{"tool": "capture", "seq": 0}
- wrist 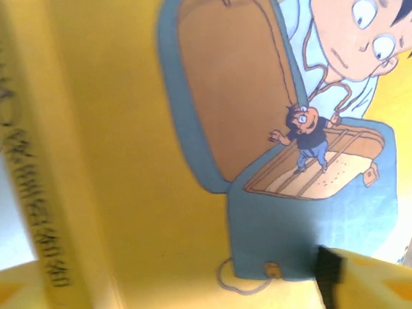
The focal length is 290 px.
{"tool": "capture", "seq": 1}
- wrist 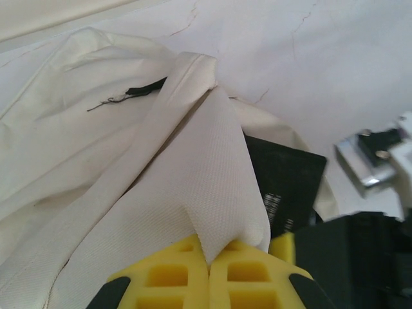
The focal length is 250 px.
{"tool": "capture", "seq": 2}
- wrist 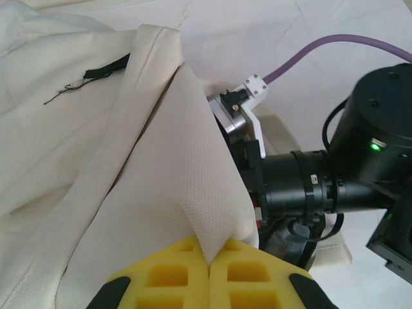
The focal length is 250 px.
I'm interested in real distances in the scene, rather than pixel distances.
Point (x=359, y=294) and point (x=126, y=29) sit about 0.522 m from each other.
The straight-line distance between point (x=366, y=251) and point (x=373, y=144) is 0.291 m.
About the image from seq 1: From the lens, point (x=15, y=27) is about 0.398 m away.
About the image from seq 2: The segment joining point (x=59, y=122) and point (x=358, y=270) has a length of 0.459 m.
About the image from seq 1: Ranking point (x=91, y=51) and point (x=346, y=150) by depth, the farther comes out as point (x=91, y=51).
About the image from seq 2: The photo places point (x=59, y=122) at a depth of 0.337 m.
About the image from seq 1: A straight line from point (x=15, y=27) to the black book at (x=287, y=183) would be 0.473 m long.
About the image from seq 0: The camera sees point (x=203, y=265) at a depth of 0.083 m.
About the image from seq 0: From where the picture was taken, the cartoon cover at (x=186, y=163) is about 0.073 m away.
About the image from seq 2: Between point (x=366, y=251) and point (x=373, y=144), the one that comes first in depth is point (x=373, y=144).
